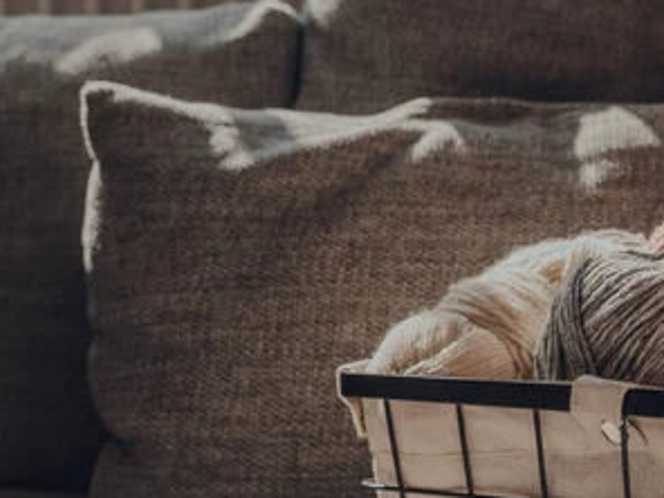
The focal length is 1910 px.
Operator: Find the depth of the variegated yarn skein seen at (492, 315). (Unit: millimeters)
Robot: Somewhere near 1019 mm.
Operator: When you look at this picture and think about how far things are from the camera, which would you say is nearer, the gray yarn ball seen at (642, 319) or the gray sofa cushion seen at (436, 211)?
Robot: the gray yarn ball
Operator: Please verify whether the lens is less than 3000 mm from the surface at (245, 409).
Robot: Yes
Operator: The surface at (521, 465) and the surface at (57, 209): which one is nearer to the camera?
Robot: The surface at (521, 465) is nearer.
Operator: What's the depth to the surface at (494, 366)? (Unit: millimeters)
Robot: Its depth is about 999 mm.
